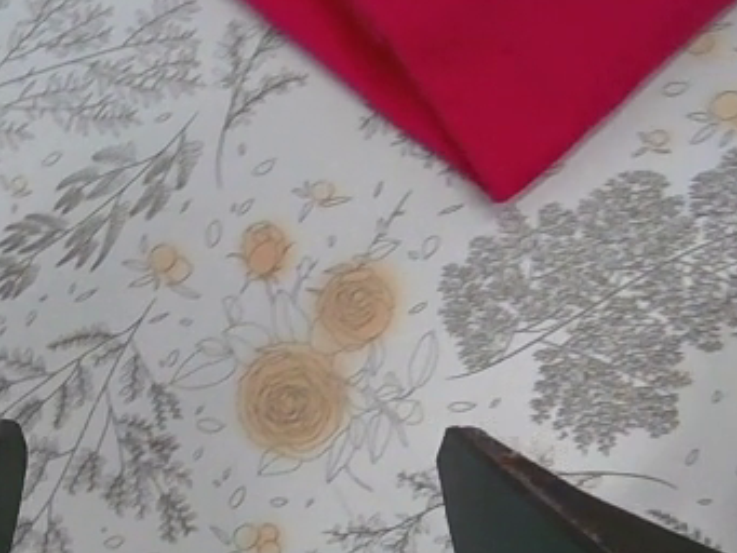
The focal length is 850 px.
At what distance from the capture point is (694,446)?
0.958 ft

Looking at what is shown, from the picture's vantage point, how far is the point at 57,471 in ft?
0.99

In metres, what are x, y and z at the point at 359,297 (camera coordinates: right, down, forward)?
(-0.004, 0.008, 0.306)

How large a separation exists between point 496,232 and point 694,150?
70mm

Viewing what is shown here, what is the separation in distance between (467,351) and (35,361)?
0.527 ft

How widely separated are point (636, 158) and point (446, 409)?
0.11m

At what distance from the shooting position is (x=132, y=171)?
0.32 metres

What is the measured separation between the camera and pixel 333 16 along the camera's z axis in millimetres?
310

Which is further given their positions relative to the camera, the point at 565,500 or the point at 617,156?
the point at 617,156

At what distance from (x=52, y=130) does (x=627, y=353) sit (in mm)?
226

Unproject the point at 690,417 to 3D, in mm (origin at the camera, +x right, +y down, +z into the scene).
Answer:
(105, 47, 293)

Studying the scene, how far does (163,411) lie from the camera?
0.30 metres

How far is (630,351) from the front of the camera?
29.8cm

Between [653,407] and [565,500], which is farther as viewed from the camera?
[653,407]

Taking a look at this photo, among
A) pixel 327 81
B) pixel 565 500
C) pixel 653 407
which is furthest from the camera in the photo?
pixel 327 81

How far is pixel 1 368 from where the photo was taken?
0.31 metres

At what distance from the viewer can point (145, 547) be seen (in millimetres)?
296

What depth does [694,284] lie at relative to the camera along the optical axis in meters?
0.30

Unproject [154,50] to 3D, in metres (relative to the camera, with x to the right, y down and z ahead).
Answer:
(-0.083, -0.087, 0.325)

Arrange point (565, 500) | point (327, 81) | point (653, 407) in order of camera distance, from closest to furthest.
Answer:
1. point (565, 500)
2. point (653, 407)
3. point (327, 81)

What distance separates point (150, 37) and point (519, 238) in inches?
6.24

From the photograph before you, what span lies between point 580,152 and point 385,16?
8.2cm

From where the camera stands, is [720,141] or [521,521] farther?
[720,141]
